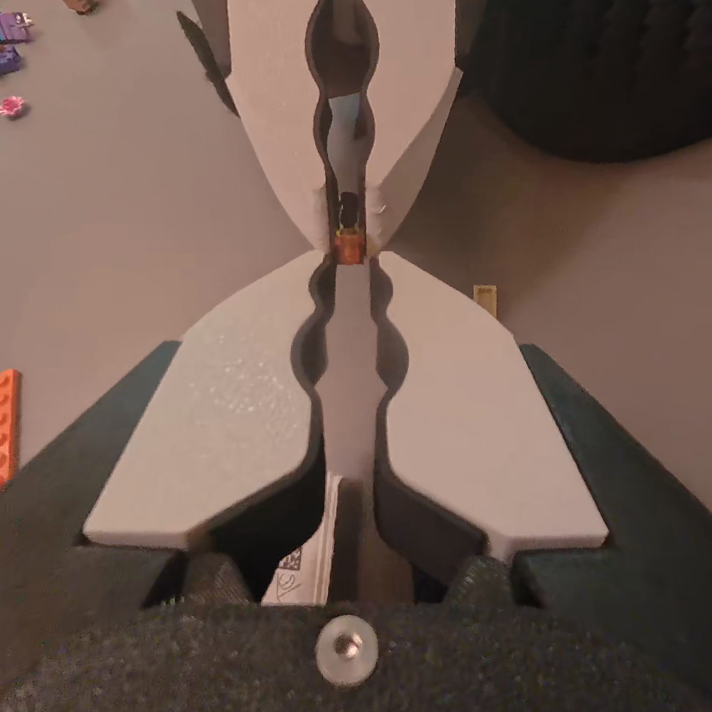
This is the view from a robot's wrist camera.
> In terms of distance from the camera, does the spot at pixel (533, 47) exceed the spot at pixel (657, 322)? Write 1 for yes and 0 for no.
1
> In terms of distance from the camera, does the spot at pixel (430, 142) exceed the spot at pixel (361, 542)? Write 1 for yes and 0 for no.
0
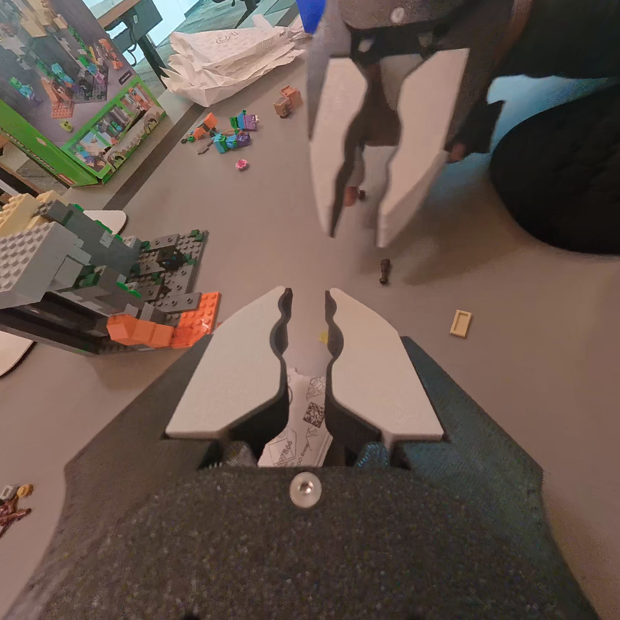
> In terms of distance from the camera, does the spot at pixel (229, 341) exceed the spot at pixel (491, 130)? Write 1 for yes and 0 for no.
0
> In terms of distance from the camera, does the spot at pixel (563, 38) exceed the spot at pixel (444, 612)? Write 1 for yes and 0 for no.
1
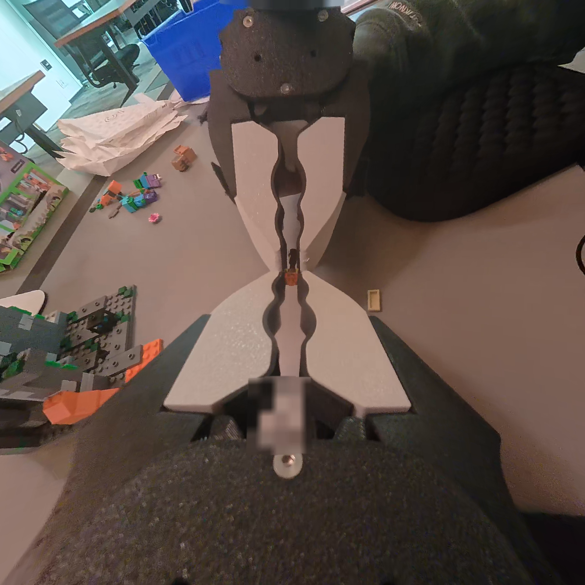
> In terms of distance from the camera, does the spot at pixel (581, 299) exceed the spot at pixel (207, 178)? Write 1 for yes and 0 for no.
0
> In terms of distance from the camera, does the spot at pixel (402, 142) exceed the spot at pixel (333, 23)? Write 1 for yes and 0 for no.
1
